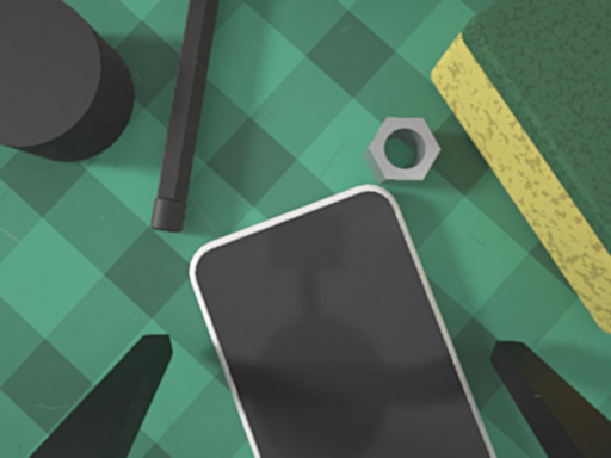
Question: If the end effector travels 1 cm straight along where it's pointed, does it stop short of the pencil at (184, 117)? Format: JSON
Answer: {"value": true}

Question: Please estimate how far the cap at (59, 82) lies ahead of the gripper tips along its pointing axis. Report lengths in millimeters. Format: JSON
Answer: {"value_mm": 26}

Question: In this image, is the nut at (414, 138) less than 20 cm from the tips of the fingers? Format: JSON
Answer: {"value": true}

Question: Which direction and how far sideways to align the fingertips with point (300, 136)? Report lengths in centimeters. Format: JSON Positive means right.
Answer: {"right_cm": -1.0}

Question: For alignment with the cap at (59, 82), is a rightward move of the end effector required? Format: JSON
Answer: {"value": false}

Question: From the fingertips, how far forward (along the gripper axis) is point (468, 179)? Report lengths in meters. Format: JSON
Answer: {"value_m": 0.032}

